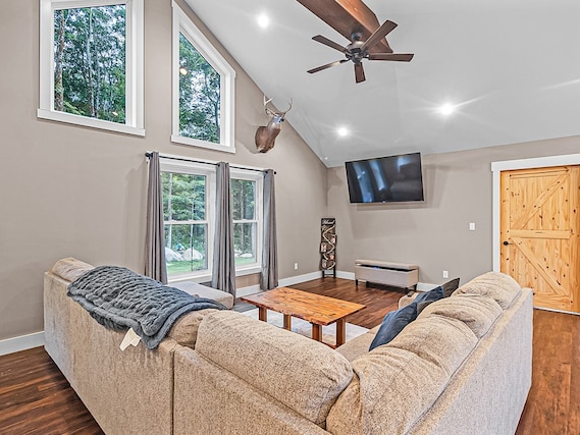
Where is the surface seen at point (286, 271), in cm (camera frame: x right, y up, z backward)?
(-5, -97, -574)

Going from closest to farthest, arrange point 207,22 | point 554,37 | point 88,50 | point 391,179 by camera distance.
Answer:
1. point 554,37
2. point 88,50
3. point 207,22
4. point 391,179

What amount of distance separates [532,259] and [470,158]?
5.52 feet

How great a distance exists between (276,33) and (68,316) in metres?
3.93

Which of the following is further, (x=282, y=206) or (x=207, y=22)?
(x=282, y=206)

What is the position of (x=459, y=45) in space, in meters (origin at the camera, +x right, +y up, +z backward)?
(1.88, 1.91, -3.47)

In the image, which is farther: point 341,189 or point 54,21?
point 341,189

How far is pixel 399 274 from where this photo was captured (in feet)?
17.1

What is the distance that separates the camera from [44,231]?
128 inches

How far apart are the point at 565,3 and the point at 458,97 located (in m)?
1.40

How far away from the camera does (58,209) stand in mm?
3345

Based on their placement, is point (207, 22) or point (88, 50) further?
point (207, 22)

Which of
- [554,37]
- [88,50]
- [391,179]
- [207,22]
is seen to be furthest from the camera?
[391,179]

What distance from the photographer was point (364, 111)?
4.89 m

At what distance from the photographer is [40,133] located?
3.23 metres

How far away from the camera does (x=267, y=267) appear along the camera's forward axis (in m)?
5.20

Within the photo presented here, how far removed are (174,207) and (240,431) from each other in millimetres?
3766

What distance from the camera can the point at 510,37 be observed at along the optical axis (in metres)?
3.20

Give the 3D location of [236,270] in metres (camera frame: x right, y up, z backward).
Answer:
(-0.82, -0.82, -4.97)

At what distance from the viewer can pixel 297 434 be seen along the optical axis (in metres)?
0.82

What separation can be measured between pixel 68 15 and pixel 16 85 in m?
1.09

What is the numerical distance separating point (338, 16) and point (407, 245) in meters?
3.79

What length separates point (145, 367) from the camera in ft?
4.57
